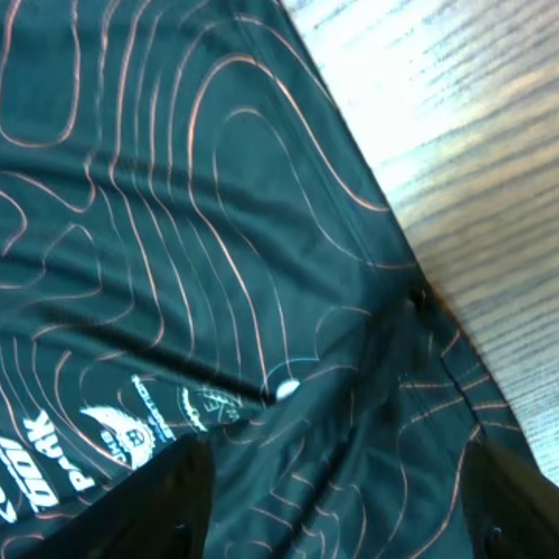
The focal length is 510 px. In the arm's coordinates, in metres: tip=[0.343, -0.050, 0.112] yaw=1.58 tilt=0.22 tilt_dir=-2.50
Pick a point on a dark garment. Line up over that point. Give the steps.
Dark garment: at (131, 263)
Where the gripper would land: (375, 291)
Error right in the picture ≈ -0.109 m
Error up in the picture ≈ 0.008 m
Picture right, in the arm's axes = (cos(yaw), sin(yaw)) = (cos(1.58), sin(1.58)) = (-0.009, 1.000)
Picture up, in the arm's axes = (-sin(yaw), cos(yaw)) = (-1.000, -0.009)
Move = error right * picture right + error up * picture up = -0.109 * (-0.009, 1.000) + 0.008 * (-1.000, -0.009) = (-0.007, -0.109) m
Goal = tip + move = (0.343, -0.050) + (-0.007, -0.109) = (0.336, -0.159) m
Length of the move = sqrt((-0.007)^2 + (-0.109)^2) = 0.109 m
Lined up to begin with (within 0.02 m)? 0.109 >= 0.02, so no
